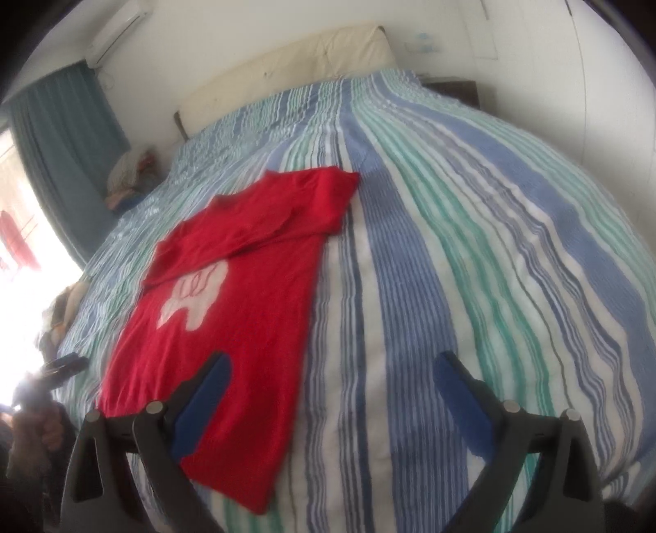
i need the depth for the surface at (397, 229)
26.0 cm
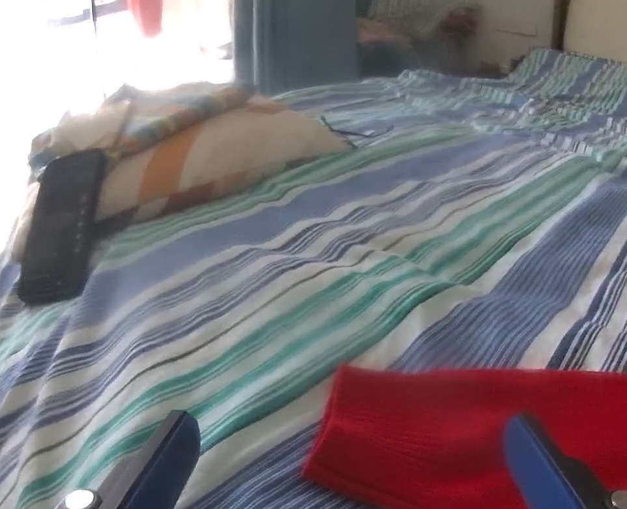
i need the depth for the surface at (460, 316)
22.1 cm
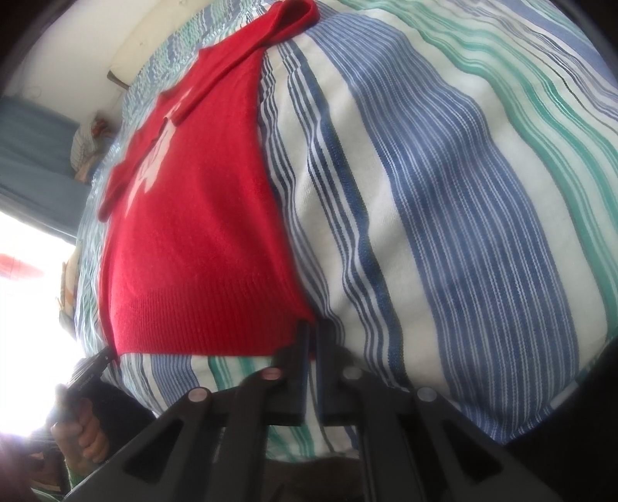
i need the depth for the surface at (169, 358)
12.5 cm
